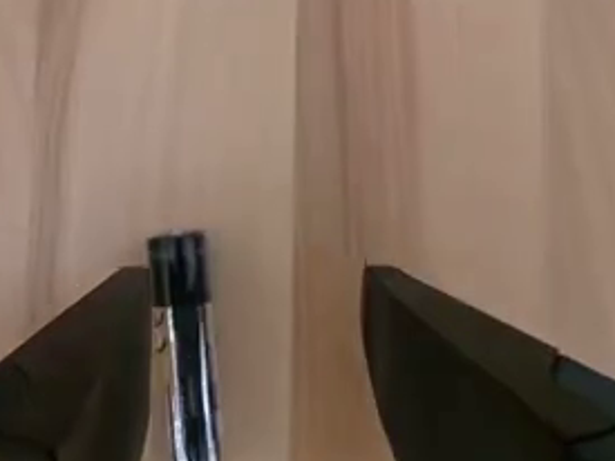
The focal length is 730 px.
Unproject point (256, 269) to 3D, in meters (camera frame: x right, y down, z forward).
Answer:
(-0.010, 0.007, 0.133)

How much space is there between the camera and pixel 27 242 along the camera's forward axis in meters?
0.125

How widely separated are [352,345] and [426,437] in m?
0.048

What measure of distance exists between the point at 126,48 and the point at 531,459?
0.316 ft

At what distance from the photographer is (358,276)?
5.38 inches

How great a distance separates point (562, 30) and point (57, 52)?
0.315 ft

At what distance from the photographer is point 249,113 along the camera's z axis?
13.3 cm

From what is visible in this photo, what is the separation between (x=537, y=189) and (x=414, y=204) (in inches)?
0.94

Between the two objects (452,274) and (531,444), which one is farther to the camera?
(452,274)

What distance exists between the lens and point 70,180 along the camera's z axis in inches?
4.98

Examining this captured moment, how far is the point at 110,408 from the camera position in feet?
0.255

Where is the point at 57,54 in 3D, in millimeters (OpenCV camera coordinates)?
(-46, -32, 126)

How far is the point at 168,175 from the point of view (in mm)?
130

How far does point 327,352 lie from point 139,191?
0.147 ft

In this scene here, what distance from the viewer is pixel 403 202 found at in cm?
13.8

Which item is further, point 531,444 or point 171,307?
point 171,307

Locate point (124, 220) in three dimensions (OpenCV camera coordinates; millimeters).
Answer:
(-33, -2, 128)

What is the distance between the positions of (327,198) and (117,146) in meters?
0.040

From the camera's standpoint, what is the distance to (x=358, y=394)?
13.6cm

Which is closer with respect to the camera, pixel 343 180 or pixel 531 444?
pixel 531 444

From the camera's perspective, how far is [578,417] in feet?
0.221
